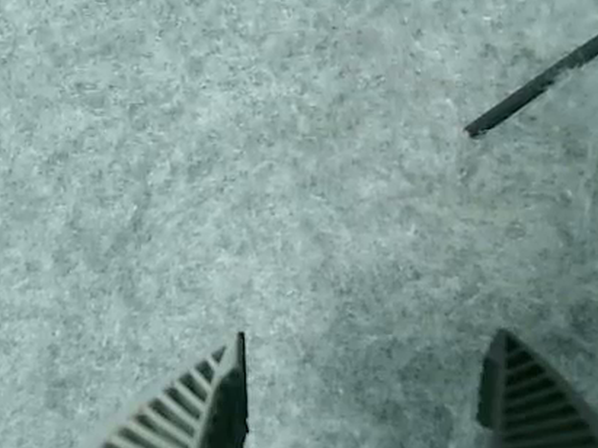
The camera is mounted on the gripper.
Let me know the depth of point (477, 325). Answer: Around 0.166 meters.
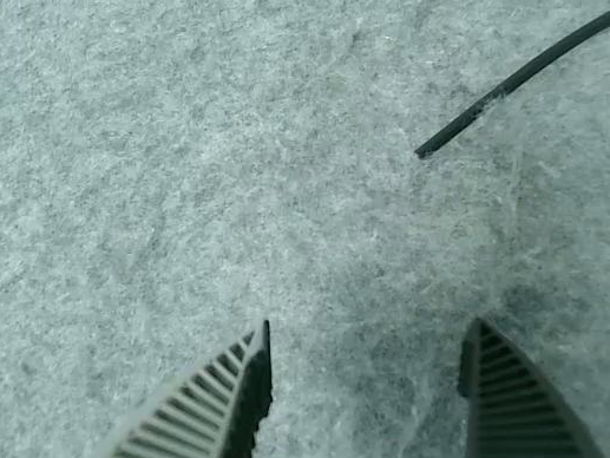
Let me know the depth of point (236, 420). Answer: Around 0.095 meters.
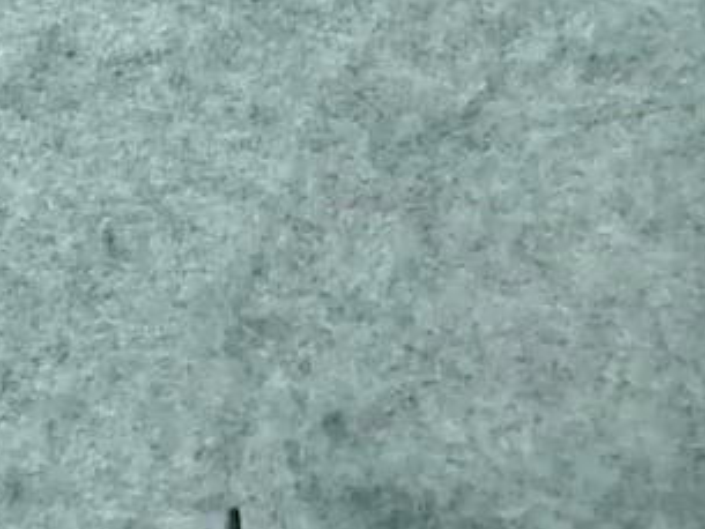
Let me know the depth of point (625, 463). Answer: Around 0.149 meters.
